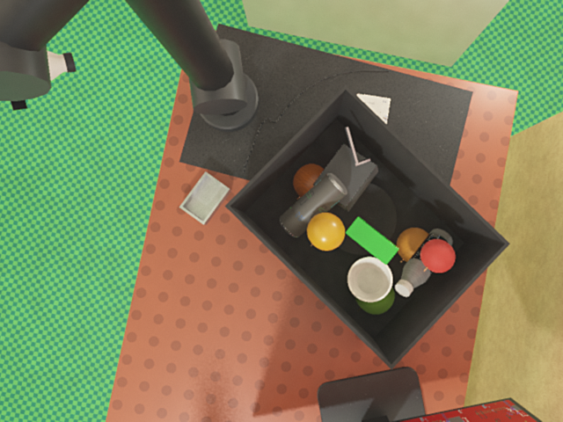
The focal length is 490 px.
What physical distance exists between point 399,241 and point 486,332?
564mm

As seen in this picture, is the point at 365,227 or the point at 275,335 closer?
the point at 365,227

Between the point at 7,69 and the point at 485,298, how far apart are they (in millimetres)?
1317

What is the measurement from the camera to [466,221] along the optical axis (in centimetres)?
91.7

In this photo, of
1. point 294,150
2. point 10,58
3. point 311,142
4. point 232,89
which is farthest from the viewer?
point 311,142

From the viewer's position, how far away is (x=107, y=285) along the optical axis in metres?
1.80

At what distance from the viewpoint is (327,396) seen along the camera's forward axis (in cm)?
104.1

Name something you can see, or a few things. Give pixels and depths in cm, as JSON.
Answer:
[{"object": "cup", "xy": [369, 280], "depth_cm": 97.6}, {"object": "can", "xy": [312, 205], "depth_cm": 90.9}, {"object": "box", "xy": [350, 175], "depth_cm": 94.2}, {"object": "tray", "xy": [205, 199], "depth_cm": 108.1}]

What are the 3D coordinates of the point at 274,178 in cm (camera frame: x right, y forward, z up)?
(-1.5, 102.1, 6.8)

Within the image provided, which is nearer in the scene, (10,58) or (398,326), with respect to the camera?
(10,58)

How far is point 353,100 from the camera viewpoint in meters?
0.88

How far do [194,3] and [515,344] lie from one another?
105.5 centimetres

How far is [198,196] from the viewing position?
1082 mm

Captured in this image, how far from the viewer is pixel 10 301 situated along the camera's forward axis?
1.81 m

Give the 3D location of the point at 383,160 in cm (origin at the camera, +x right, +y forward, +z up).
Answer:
(21.8, 104.5, 10.8)

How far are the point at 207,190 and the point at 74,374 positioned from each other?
1.09m

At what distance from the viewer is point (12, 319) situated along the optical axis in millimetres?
1805

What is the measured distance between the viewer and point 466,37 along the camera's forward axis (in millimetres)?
1539
